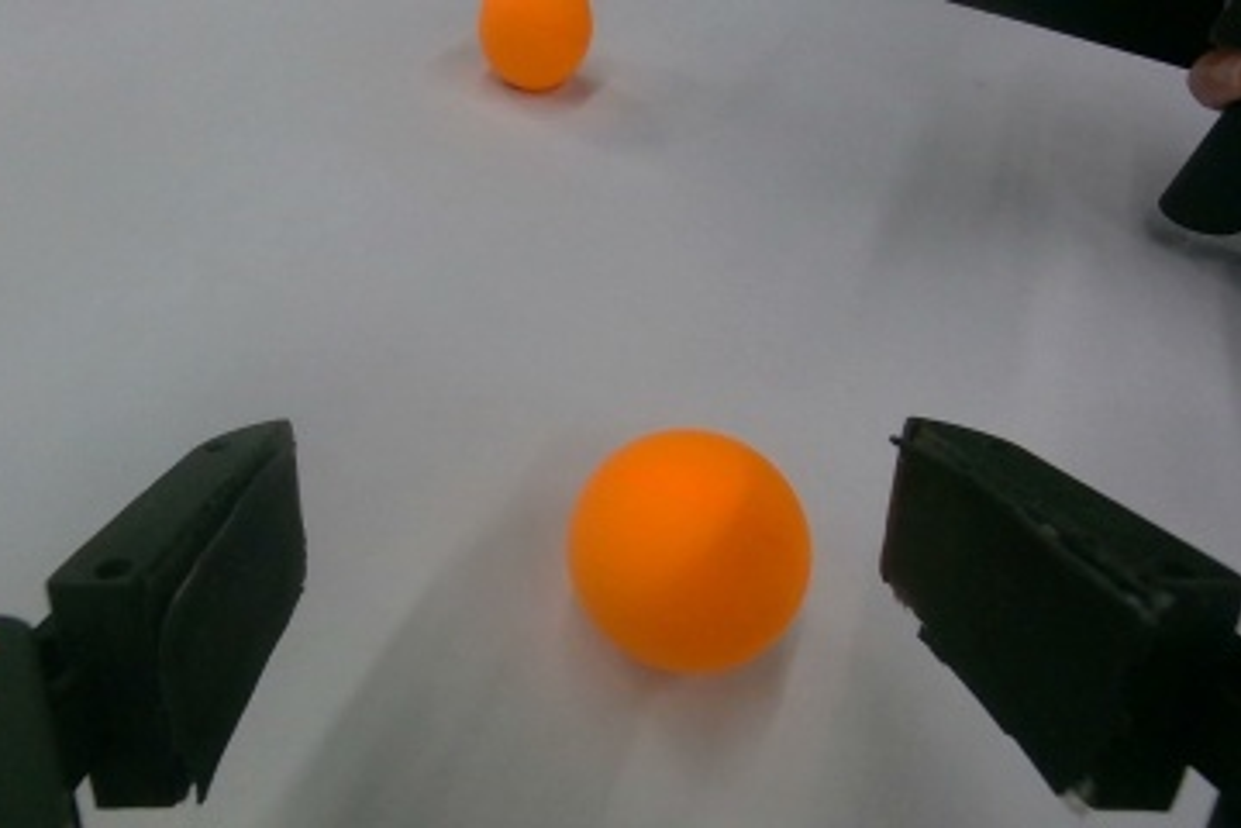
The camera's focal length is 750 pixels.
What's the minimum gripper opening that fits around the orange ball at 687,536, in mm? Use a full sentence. To grasp the orange ball at 687,536, the gripper must open about 38 millimeters.
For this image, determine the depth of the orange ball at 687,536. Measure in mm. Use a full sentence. The orange ball at 687,536 has a depth from the camera of 112 millimeters.
